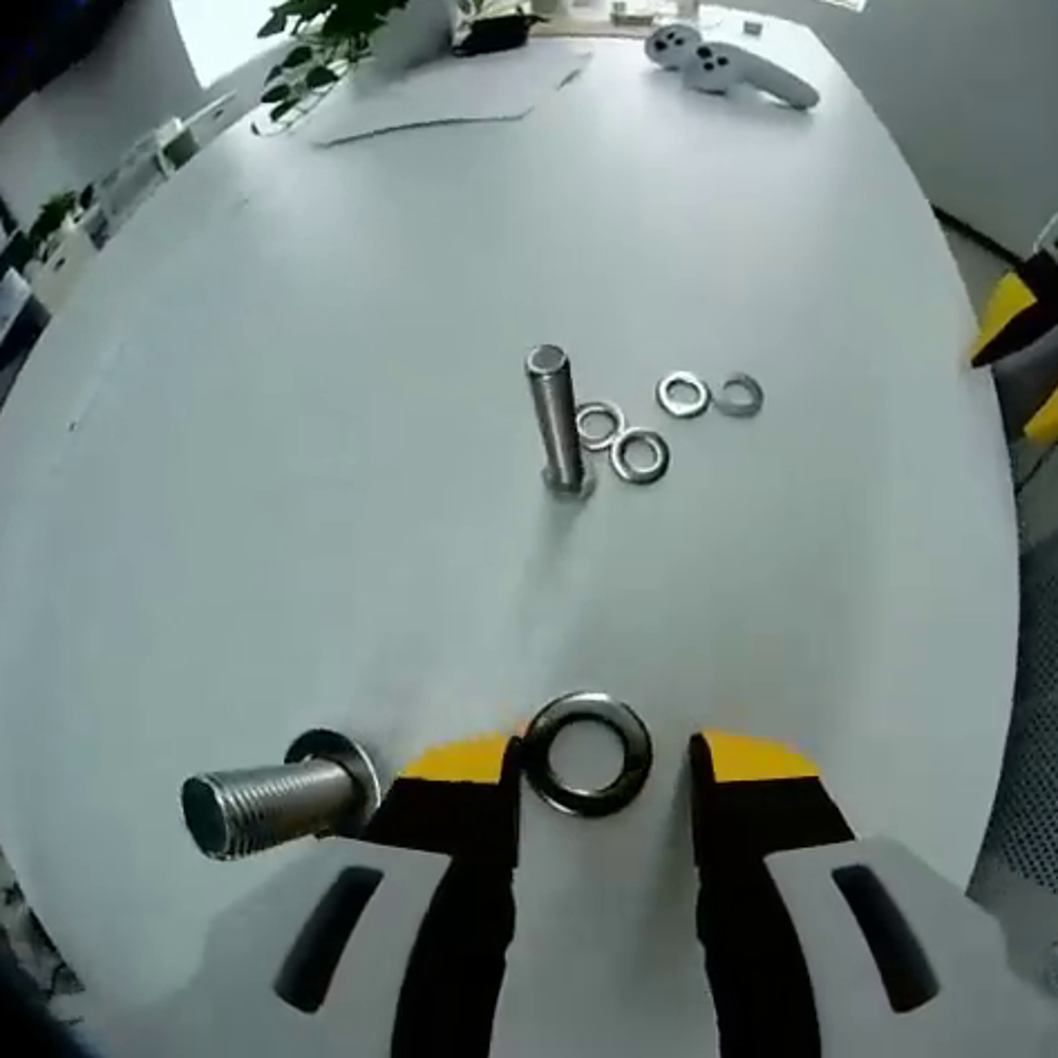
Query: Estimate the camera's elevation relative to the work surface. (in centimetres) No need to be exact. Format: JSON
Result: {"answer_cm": 14}
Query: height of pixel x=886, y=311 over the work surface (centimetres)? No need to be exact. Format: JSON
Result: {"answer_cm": 0}
